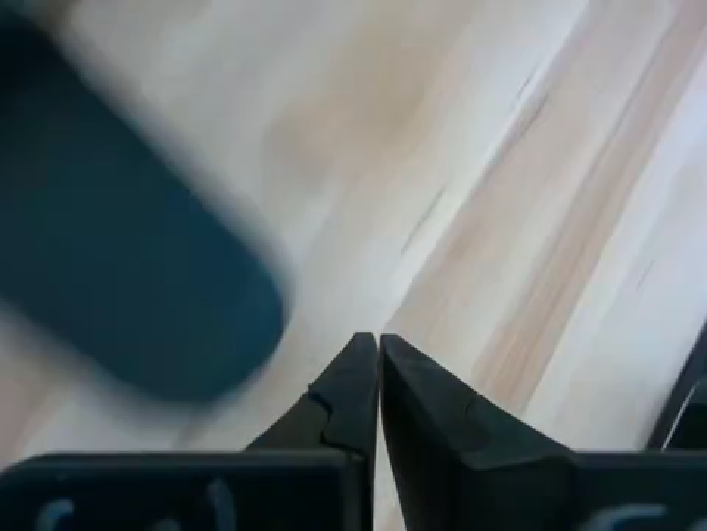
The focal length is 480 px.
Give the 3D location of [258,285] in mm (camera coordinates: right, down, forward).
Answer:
(-38, 8, 189)

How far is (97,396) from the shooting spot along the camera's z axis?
0.566 ft

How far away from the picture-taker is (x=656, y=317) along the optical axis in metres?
0.23

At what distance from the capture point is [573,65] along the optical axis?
232 millimetres

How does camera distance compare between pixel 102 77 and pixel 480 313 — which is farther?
pixel 480 313

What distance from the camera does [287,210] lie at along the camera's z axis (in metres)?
0.19

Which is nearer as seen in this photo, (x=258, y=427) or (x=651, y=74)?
(x=258, y=427)

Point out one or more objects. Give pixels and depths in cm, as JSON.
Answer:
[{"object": "blurred dark slide", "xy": [65, 252], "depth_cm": 17.1}]

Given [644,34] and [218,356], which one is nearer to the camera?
[218,356]

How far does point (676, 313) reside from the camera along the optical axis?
0.24 metres

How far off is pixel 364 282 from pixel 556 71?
0.14 metres

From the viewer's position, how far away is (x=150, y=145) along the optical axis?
18.3 centimetres

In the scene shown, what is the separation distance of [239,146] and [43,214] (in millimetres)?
77

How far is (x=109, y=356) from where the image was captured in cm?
17.3

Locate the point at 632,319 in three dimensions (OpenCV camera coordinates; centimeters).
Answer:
(13.2, 2.6, 23.0)

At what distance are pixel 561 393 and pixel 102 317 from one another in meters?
0.20

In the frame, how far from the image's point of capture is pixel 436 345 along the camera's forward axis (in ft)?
0.67

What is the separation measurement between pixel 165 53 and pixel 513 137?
15.4cm
